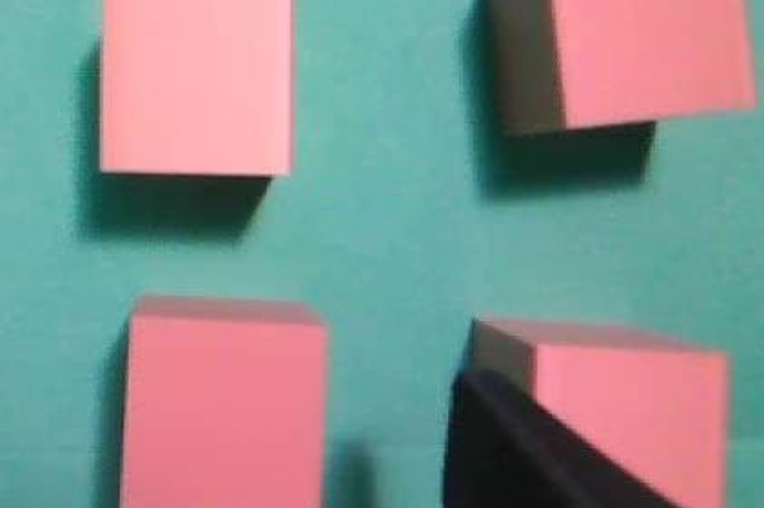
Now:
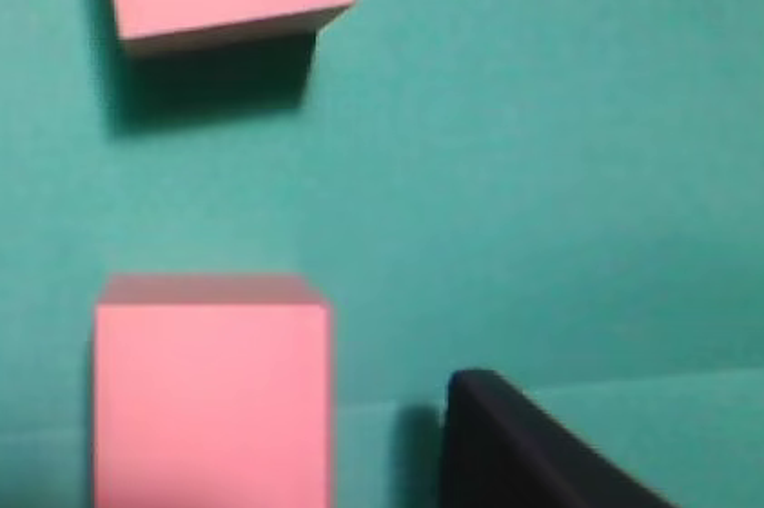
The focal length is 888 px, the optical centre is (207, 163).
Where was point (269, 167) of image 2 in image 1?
[599, 224]
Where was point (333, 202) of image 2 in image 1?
[651, 256]
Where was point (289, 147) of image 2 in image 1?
[616, 209]
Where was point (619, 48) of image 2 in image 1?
out of view
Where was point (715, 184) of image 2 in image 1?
out of view
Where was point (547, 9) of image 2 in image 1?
out of view
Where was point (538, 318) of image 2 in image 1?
out of view
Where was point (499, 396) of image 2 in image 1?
on the gripper
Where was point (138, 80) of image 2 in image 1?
[492, 146]
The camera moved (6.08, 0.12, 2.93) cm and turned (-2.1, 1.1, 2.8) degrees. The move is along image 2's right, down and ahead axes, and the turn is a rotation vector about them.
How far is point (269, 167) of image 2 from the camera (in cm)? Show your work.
In image 1: (599, 224)
Lens distortion: small
Corrected for the turn = (599, 224) rotated by (2.1, -1.1, -2.8) degrees = (580, 172)
Disparity in x = 580 − 269 = 311 px
Pixels from centre = 580 − 207 = 373 px
Depth = (focal length × move right − pixels from centre × move ahead) ÷ disparity = (888 × 6.08 − 373 × 2.93) ÷ 311 = (5399.04 − 1092.89) ÷ 311 = 4306.15 ÷ 311 = 13.8 cm
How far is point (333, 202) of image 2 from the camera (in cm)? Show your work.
In image 1: (651, 256)
Lens distortion: small
Corrected for the turn = (651, 256) rotated by (2.1, -1.1, -2.8) degrees = (632, 201)
Disparity in x = 632 − 333 = 299 px
Pixels from centre = 632 − 207 = 425 px
Depth = (focal length × move right − pixels from centre × move ahead) ÷ disparity = (888 × 6.08 − 425 × 2.93) ÷ 299 = (5399.04 − 1245.25) ÷ 299 = 4153.79 ÷ 299 = 13.9 cm
